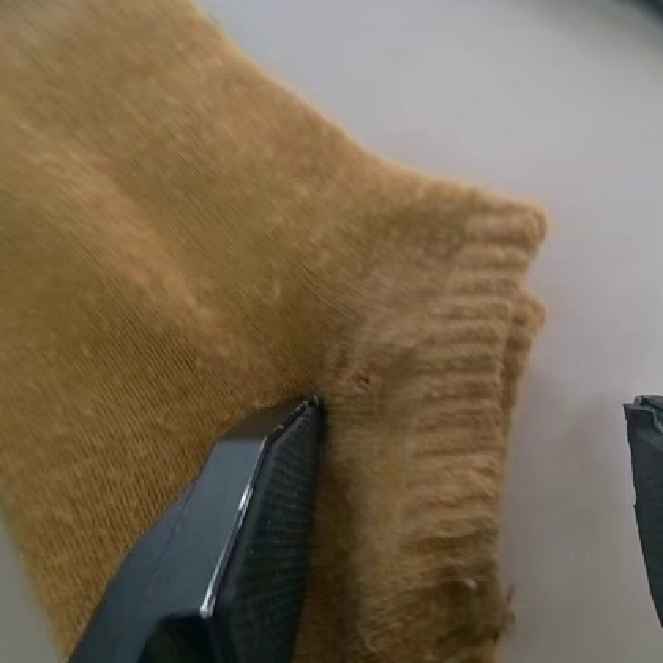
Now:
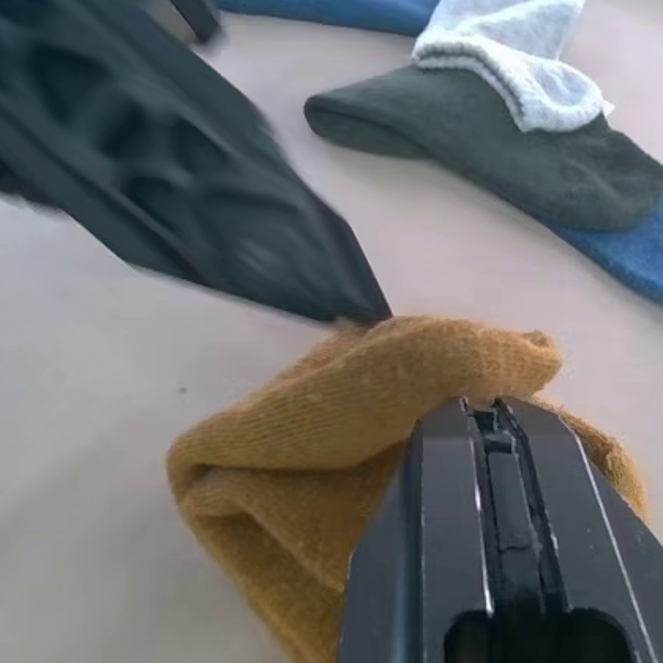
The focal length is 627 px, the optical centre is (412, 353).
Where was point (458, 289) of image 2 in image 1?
[651, 165]
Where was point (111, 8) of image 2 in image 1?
moved
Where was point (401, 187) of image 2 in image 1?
[586, 20]
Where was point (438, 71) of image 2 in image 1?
out of view
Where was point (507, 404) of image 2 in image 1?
on the gripper
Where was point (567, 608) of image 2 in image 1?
on the gripper
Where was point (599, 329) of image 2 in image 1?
out of view
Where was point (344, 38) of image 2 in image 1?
out of view
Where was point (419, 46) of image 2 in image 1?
out of view
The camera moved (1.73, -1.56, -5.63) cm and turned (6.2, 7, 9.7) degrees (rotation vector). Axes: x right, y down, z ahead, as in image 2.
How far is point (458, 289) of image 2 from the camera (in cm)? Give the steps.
Same point in image 1: (651, 165)
Lens distortion: small
With the camera's turn undone = (651, 165) rotated by (-6.2, -7, -9.7) degrees = (535, 213)
Shift in x = 535 - 458 = 77 px
Pixels from centre = 535 - 412 = 123 px
Depth = (focal length * move right - pixels from centre * move ahead) / shift = (627 * 1.73 - 123 * (-5.63)) / 77 = (1084.71 - (-692.49)) / 77 = 1777.2 / 77 = 23.1 cm
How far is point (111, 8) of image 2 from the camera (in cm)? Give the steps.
Same point in image 1: it moved, so can't triangulate
Depth by eye ~ 7.8 cm
